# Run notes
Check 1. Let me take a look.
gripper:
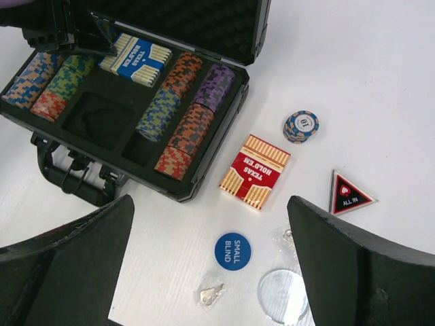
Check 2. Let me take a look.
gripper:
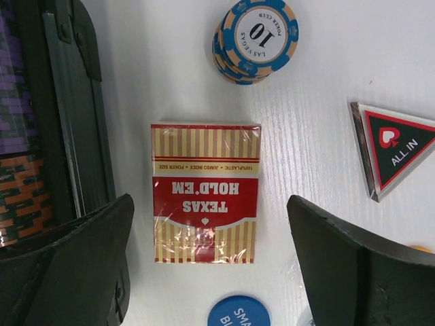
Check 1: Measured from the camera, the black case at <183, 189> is 33.3 centimeters away.
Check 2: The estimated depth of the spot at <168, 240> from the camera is 16.8 centimeters.
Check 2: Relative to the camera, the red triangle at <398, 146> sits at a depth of 17.5 centimeters.
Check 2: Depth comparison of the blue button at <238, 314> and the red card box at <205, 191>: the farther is the blue button.
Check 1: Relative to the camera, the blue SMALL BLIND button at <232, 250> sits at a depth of 35.4 centimeters.
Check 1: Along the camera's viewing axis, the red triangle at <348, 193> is 36.2 centimeters out.
